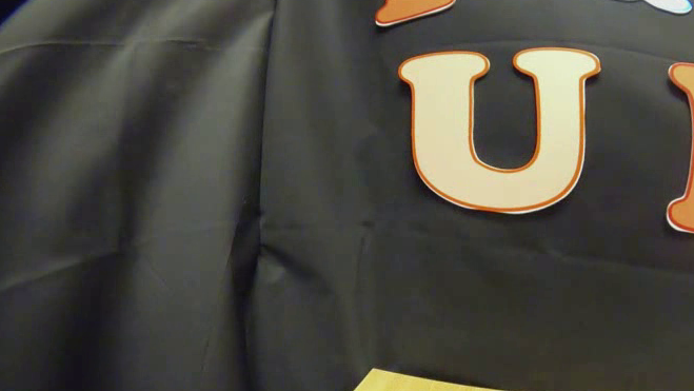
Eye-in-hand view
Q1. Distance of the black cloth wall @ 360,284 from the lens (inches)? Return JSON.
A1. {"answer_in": 25.2}

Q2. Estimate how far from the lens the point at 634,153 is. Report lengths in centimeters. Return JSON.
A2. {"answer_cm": 36.4}

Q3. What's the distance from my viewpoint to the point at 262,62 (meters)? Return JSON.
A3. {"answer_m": 0.673}

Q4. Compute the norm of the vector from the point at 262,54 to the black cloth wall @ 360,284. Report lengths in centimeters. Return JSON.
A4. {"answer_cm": 59.8}

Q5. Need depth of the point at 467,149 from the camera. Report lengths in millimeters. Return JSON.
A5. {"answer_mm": 533}

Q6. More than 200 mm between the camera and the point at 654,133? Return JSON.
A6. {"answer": true}

